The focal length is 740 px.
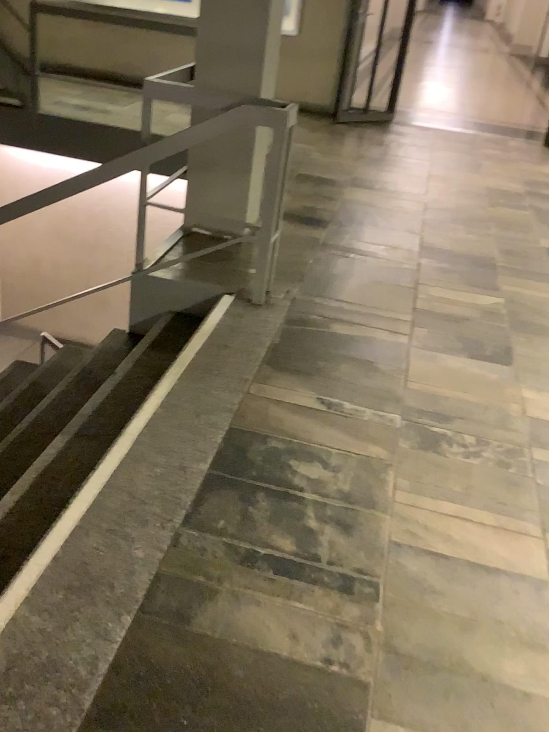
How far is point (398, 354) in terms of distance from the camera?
10.6 ft

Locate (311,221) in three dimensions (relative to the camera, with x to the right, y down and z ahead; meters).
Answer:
(0.23, -0.93, 4.73)

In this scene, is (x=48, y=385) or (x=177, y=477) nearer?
(x=177, y=477)

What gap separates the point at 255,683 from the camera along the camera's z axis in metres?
1.69

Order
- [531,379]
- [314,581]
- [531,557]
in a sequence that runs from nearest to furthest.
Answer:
[314,581], [531,557], [531,379]

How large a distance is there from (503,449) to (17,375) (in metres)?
2.48

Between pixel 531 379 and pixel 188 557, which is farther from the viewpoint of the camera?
pixel 531 379

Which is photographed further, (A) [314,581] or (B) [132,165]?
(B) [132,165]

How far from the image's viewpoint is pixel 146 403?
8.83 feet

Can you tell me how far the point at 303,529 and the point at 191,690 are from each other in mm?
635

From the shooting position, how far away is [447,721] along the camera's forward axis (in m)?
1.68

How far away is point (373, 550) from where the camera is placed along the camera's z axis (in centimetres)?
214

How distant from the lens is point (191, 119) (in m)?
3.34

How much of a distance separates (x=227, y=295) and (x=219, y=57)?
130 centimetres

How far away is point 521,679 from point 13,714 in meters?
1.16

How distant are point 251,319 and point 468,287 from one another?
4.50 feet

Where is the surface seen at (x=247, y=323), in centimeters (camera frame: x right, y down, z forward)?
(-12, -19, 332)

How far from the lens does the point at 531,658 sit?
1.88m

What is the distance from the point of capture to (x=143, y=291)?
3.75 metres

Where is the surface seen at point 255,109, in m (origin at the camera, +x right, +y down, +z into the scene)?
(-0.09, -1.14, 3.25)

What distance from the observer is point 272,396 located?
2.79 meters

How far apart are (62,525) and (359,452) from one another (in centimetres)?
104

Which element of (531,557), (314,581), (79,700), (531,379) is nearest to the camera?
(79,700)
